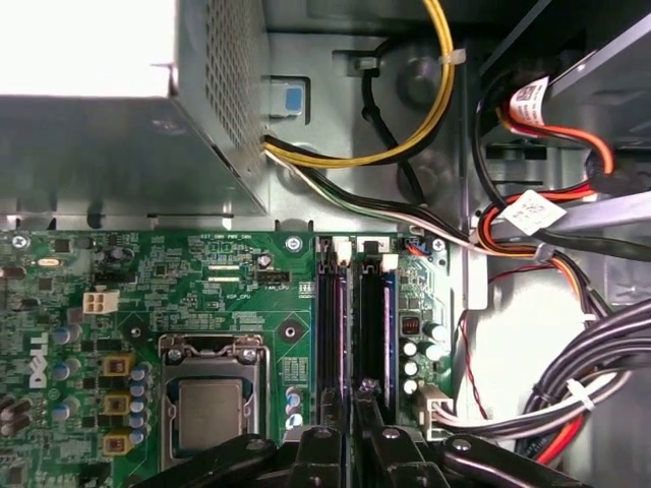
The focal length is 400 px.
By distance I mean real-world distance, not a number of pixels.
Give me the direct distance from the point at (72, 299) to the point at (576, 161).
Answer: approximately 10.6 in
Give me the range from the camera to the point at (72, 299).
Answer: approximately 7.7 in
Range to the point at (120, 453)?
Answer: approximately 7.5 in
